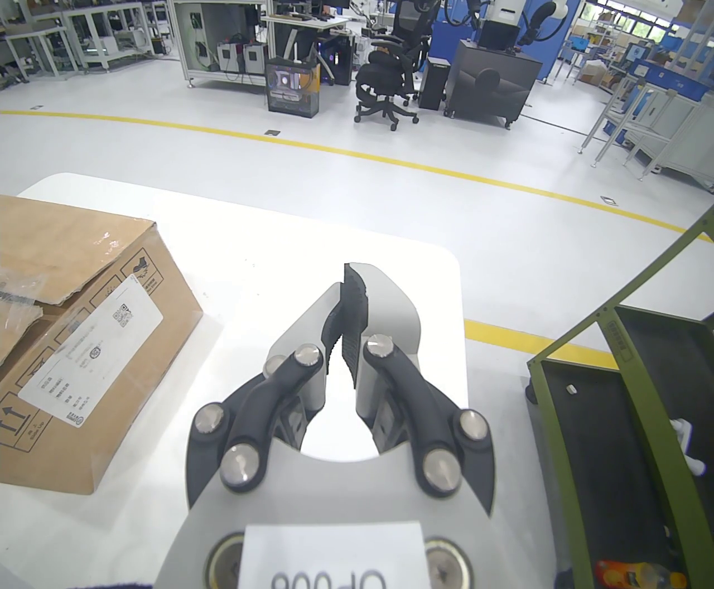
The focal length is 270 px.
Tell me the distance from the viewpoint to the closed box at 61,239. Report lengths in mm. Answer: It's 248 mm away.
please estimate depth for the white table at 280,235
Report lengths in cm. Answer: The white table at 280,235 sits about 52.8 cm away.
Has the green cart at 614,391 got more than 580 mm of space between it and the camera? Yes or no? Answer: Yes.
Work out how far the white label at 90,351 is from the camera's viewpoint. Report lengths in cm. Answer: Looks like 23.2 cm.
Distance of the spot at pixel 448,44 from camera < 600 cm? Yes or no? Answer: Yes.
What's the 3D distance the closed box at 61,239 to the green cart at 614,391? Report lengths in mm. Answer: 1408 mm
